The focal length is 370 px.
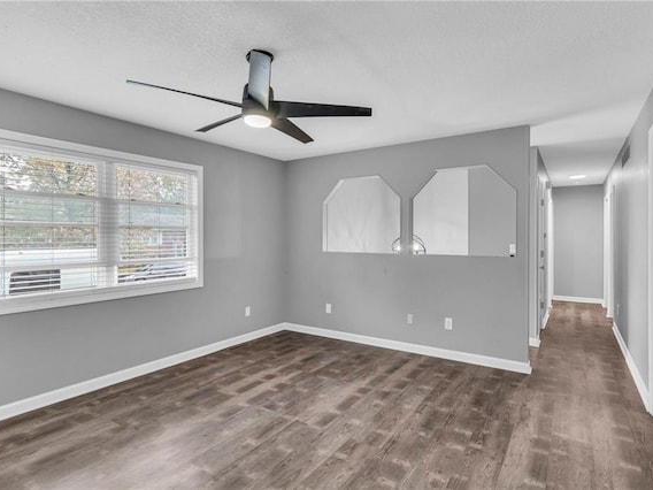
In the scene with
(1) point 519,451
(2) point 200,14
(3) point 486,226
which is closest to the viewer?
(2) point 200,14

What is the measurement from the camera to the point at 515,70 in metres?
2.48

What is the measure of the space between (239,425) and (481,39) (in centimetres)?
298

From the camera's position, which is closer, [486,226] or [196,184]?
[196,184]

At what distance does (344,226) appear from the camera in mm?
5647

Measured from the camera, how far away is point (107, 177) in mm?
3532

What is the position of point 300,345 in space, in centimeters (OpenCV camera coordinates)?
(-33, 128, 475)

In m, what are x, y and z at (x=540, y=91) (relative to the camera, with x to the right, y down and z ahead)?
(1.66, -1.19, 2.83)

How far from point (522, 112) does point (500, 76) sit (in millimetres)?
906

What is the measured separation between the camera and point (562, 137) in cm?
412

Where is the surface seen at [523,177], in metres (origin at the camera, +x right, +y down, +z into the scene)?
(2.00, -0.68, 3.72)

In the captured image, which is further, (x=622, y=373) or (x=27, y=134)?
(x=622, y=373)

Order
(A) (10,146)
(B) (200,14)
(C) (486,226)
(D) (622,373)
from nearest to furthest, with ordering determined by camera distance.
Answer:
(B) (200,14)
(A) (10,146)
(D) (622,373)
(C) (486,226)

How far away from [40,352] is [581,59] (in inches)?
176

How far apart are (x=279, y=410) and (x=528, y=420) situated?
6.21 feet

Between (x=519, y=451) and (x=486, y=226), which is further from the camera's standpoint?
(x=486, y=226)

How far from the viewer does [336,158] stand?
16.8 feet

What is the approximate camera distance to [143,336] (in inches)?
149

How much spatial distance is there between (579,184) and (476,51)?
7130mm

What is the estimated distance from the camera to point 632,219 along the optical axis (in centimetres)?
350

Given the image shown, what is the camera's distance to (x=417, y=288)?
4.41 m

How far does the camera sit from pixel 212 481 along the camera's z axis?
210cm

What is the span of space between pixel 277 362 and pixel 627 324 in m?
3.88
